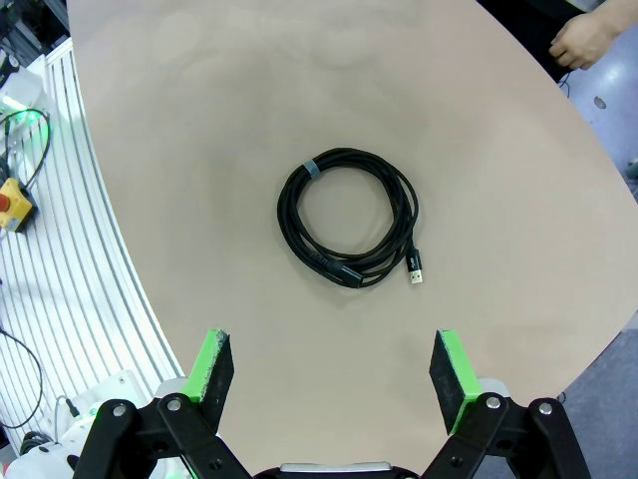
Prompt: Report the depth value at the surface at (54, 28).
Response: about 142.0 cm

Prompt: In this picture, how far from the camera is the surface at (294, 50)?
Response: about 41.8 cm

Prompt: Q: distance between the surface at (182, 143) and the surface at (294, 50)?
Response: about 18.6 cm

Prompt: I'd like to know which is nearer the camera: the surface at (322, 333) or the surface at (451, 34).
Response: the surface at (322, 333)

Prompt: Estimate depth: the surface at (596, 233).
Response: about 35.5 cm

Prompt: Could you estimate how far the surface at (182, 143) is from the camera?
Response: about 40.0 cm

